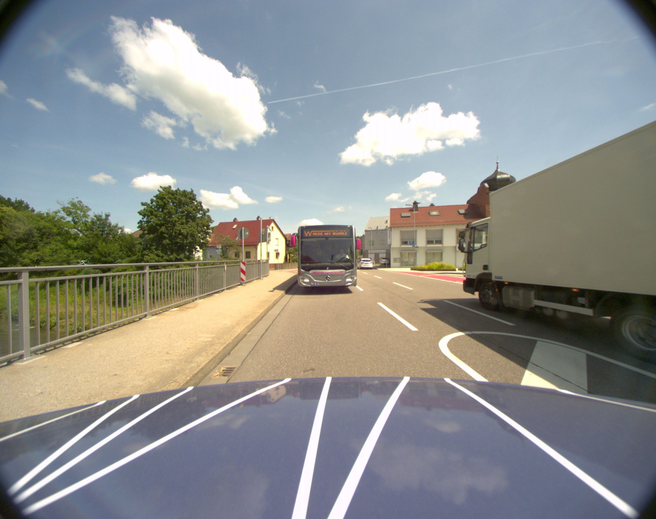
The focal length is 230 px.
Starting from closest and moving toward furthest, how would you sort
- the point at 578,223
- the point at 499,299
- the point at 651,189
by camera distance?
the point at 651,189 → the point at 578,223 → the point at 499,299

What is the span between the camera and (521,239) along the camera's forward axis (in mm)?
4791

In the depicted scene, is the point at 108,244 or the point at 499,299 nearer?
the point at 499,299

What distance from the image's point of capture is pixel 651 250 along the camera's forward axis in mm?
2868

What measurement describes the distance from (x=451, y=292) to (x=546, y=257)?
6.26 m

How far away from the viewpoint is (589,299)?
356 centimetres

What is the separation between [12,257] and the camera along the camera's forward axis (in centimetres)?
3950

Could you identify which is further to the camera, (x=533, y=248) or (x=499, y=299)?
(x=499, y=299)

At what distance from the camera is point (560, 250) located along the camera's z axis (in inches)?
157

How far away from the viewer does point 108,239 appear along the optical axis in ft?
109

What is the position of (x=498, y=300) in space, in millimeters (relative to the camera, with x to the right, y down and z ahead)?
(4309, 977, 5848)

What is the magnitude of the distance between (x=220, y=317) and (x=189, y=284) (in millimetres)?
1994

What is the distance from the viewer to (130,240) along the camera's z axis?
3180 cm

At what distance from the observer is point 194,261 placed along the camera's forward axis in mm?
27644

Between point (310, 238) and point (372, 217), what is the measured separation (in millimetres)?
53928

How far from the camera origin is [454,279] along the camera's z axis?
51.4 ft

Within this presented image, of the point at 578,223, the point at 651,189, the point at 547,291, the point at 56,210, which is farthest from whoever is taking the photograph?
the point at 56,210

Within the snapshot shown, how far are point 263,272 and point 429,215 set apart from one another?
26996 mm

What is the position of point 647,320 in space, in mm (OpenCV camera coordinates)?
(4190, 773, 3035)

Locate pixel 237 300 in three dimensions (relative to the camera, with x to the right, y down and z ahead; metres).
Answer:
(-3.37, 1.43, 8.45)

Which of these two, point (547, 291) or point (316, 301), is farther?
point (316, 301)

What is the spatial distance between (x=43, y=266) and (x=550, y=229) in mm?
64737

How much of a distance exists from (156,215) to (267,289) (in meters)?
24.9
